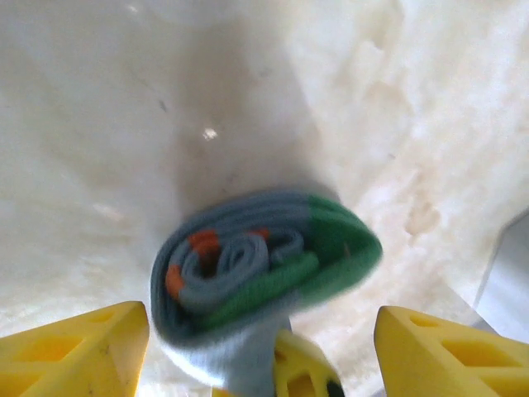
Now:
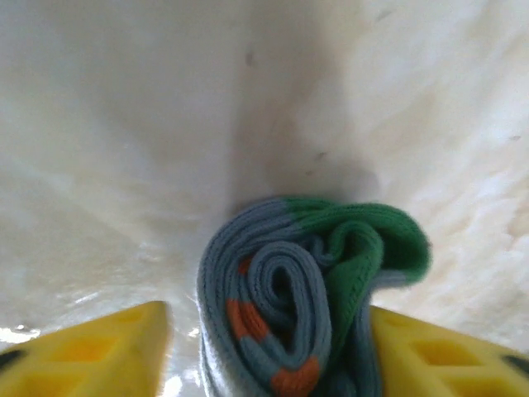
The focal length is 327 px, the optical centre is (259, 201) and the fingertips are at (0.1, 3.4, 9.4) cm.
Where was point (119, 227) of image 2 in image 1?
[59, 244]
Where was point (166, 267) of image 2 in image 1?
[105, 278]
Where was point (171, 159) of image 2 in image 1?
[104, 184]
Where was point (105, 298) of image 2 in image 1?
[48, 310]
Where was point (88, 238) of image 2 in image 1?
[30, 256]
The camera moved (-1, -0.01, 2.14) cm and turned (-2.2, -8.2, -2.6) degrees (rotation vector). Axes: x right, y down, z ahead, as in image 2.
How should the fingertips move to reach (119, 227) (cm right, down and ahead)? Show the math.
In image 1: (59, 244)
Lens distortion: small
Corrected for the turn = (59, 244) rotated by (2.2, 8.2, 2.6) degrees = (118, 221)
Disparity in y = 221 − 227 = -6 px, too small to triangulate
Depth ≈ 8.6 cm
Right of the camera = (x − centre x) × depth / focal length = (119 − 259) × 8.6 / 327 = -3.7 cm
Down from the camera = (y − centre y) × depth / focal length = (227 − 201) × 8.6 / 327 = 0.7 cm
Offset = (right, down, depth) − fingertips = (-3.7, 0.7, 8.6) − (0.1, 3.4, 9.4) = (-3.8, -2.7, -0.8) cm
Would the fingertips close on that exact spot? no
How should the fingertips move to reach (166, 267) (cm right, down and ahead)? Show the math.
In image 1: (105, 278)
Lens distortion: small
Corrected for the turn = (105, 278) rotated by (2.2, 8.2, 2.6) degrees = (157, 255)
Disparity in y = 255 − 267 = -12 px
Pixels from centre = 255 − 201 = 54 px
Depth = (focal length × move down − pixels from centre × move ahead) / disparity = (327 × (-0.01) − 54 × 2.14) / (-12) = (-3.27 − 115.56) / (-12) = -118.83 / (-12) = 9.9 cm
Right of the camera = (x − centre x) × depth / focal length = (166 − 259) × 9.9 / 327 = -2.8 cm
Down from the camera = (y − centre y) × depth / focal length = (267 − 201) × 9.9 / 327 = 2.0 cm
Offset = (right, down, depth) − fingertips = (-2.8, 2.0, 9.9) − (0.1, 3.4, 9.4) = (-2.9, -1.4, 0.5) cm
Would the fingertips close on that exact spot? maybe
